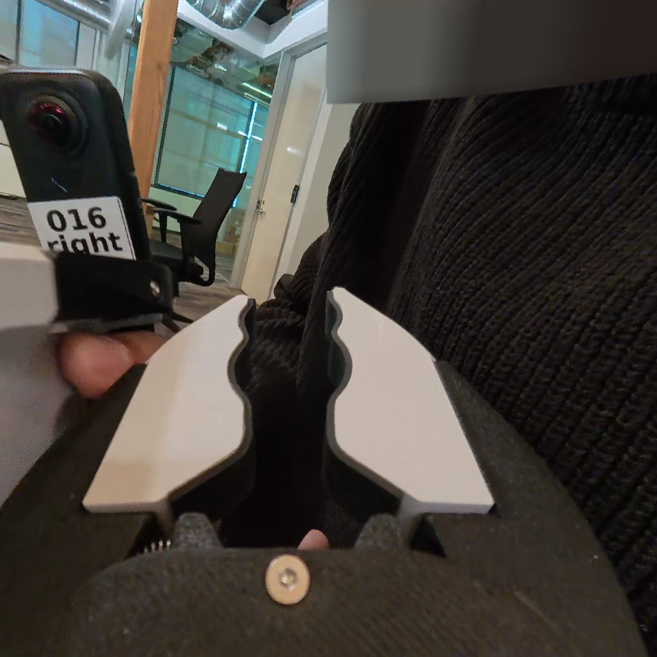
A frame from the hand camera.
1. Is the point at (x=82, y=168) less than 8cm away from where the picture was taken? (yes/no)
no
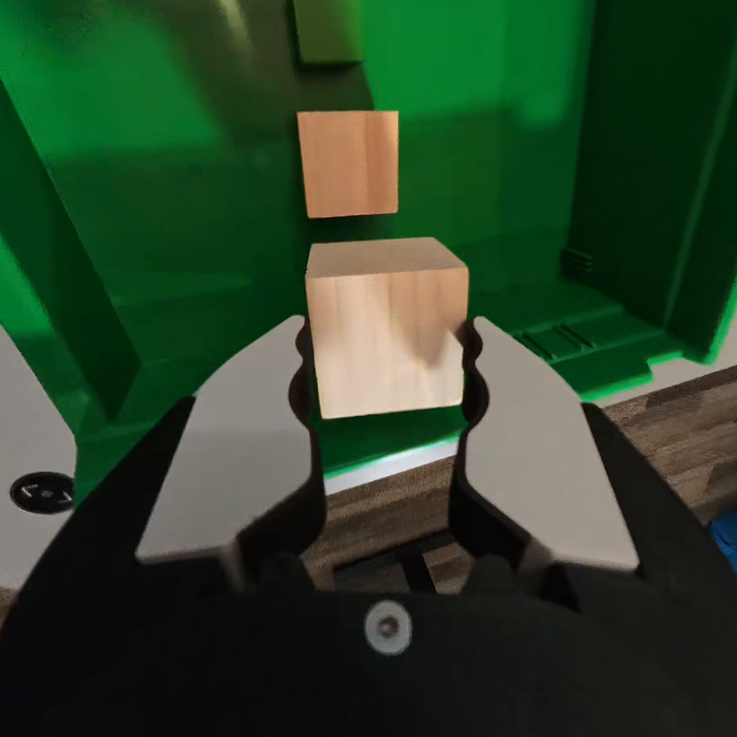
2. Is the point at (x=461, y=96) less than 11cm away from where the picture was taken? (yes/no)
no
